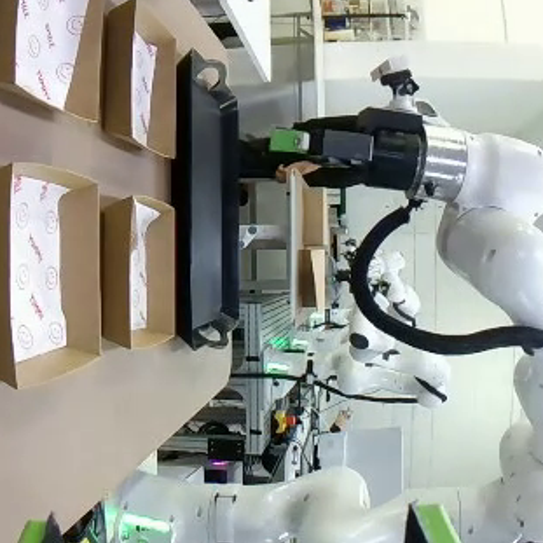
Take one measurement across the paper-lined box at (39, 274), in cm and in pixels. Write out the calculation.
True size ~ 15.9 cm
Opposite edges: (39, 164), (39, 383)
Apparent size = 383 - 164 = 219 px
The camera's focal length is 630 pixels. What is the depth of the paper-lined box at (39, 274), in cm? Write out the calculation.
Depth = focal length * true size / apparent size = 630 * 15.9 / 219 = 45.7 cm
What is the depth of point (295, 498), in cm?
100.4
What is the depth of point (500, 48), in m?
4.027
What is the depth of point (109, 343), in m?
0.617
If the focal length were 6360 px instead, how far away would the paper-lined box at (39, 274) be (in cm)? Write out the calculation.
Depth = focal length * true size / apparent size = 6360 * 15.9 / 219 = 461.8 cm
